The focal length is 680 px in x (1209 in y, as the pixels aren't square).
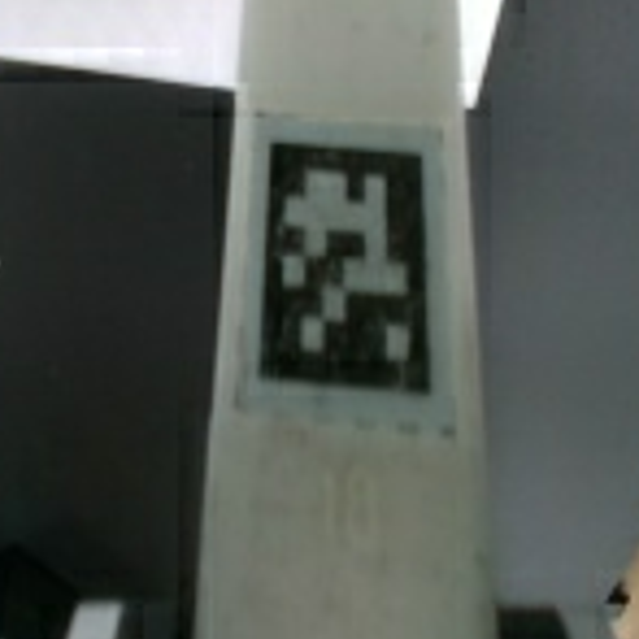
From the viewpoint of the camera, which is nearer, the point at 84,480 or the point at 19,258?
the point at 19,258

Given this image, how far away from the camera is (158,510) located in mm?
364

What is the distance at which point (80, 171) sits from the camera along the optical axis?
25.0 cm

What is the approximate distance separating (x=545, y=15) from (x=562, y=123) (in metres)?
0.03

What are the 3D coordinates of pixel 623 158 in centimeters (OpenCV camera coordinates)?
(11.0, -3.3, 25.3)

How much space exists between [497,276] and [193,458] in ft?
0.51

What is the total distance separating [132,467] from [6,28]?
7.26 inches

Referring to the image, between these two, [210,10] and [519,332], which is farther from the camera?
[519,332]

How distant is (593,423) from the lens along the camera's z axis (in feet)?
1.09

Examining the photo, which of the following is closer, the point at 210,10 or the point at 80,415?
the point at 210,10

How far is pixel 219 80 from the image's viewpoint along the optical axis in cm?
19.0

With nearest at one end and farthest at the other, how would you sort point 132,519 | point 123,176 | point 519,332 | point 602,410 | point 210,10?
point 210,10
point 123,176
point 519,332
point 602,410
point 132,519

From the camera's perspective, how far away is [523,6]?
0.723ft

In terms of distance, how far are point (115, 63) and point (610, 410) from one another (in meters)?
0.25

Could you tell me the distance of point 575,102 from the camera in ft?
0.79

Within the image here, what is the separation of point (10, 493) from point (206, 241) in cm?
16.0

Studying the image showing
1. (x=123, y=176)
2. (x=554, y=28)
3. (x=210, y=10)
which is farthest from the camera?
(x=123, y=176)

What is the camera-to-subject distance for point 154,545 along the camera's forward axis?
38.3cm

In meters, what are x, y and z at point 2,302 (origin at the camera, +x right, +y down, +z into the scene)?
(-0.133, -0.004, 0.283)

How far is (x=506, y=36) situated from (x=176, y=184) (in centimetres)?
12.1

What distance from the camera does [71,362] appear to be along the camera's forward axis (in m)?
0.30

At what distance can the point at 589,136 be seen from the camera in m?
0.25

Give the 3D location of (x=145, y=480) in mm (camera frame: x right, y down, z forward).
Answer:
(-89, 47, 351)
